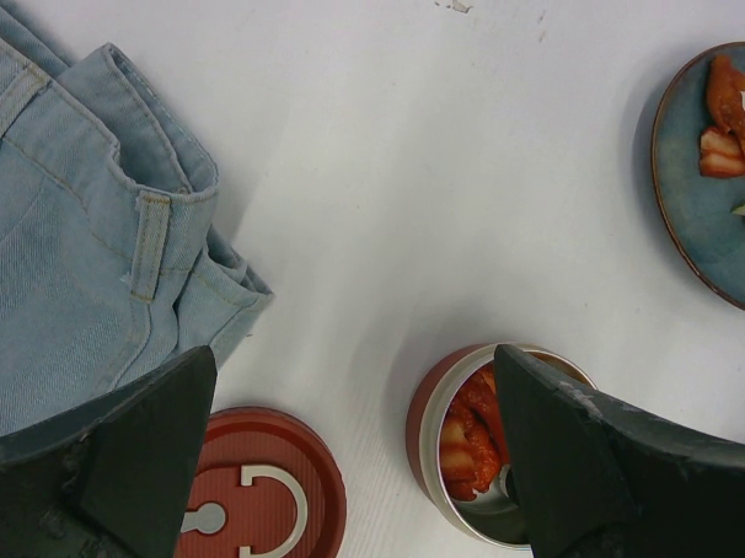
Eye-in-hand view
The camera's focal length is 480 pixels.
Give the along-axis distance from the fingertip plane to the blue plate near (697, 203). About 0.199 metres.
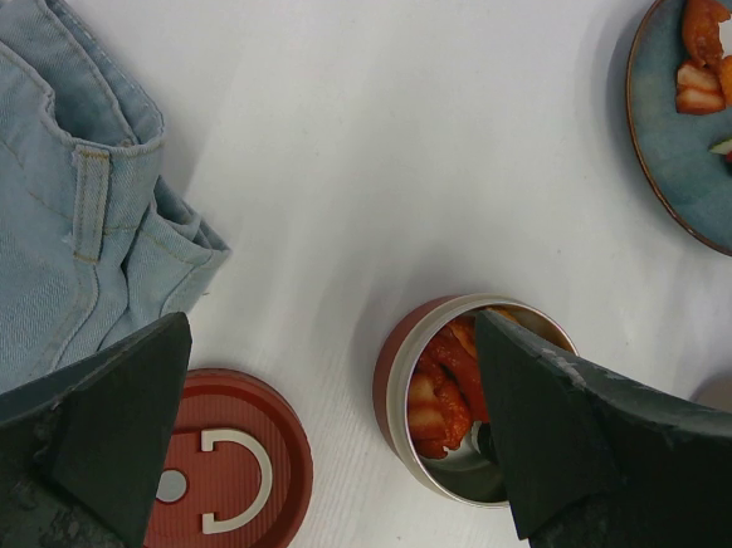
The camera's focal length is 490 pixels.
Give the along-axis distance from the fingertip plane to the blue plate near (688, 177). About 0.187 metres.
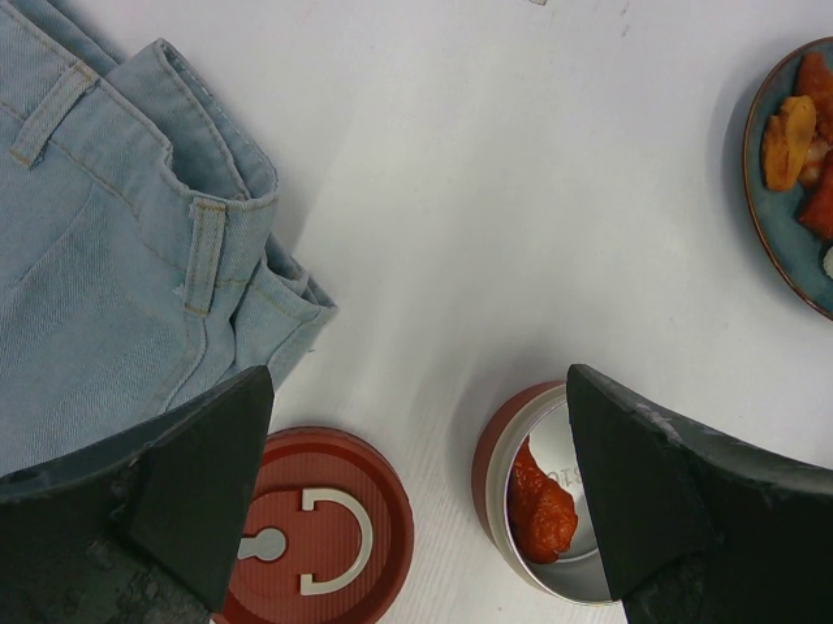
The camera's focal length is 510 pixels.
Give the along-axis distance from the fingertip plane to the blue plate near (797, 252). About 0.169 metres.
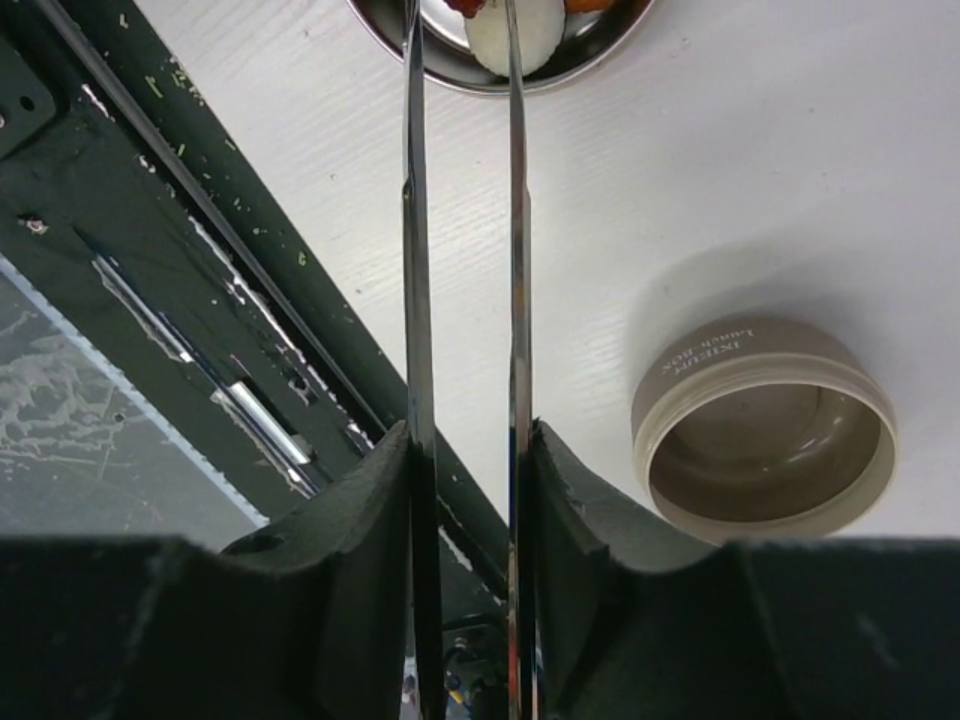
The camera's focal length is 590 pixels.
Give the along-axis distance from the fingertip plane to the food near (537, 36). About 0.113 metres.
